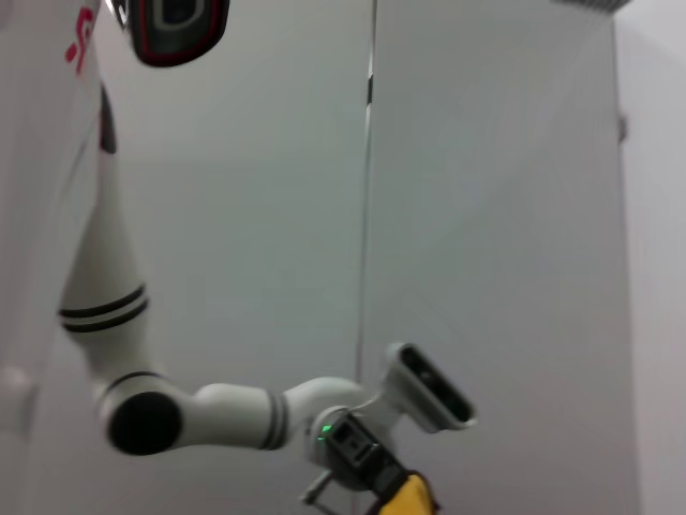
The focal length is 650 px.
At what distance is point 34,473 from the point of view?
0.661 metres

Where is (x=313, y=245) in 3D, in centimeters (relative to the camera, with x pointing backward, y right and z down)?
(-79.2, -4.5, -1.7)

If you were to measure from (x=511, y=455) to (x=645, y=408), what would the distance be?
8.73 inches

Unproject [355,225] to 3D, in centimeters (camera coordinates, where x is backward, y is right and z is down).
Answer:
(-81.2, 0.6, -4.2)

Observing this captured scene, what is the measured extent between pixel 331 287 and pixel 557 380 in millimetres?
315

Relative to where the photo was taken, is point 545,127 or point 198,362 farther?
point 545,127

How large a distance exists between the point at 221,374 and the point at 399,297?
0.233 meters

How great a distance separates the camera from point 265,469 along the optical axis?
0.708m

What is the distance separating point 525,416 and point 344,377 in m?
0.237

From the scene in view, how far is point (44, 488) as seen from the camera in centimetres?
65.8

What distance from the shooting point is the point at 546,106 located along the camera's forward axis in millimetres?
932

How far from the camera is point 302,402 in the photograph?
22.49 inches

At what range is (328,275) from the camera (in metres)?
0.787

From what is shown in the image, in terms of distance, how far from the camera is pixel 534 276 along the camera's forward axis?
858mm

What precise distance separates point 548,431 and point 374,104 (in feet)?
1.555

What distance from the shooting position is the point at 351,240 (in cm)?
80.5

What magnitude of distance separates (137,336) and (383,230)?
15.64 inches

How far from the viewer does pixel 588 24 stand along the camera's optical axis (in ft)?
3.258

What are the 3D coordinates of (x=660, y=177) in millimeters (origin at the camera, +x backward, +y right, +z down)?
(-907, 429, -113)
